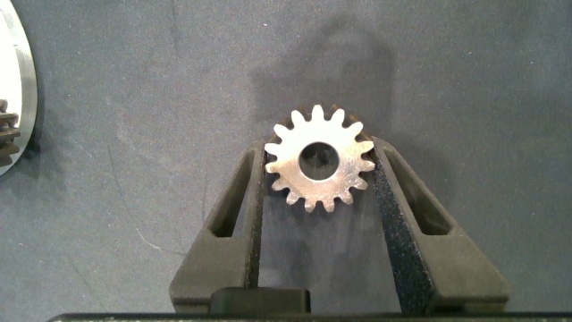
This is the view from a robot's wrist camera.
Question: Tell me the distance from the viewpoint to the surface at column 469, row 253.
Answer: ~7.0 centimetres

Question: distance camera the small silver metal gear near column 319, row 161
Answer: ~12.6 centimetres

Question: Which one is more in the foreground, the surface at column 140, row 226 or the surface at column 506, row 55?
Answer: the surface at column 506, row 55

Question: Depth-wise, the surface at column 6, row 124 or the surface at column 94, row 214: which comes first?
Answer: the surface at column 6, row 124

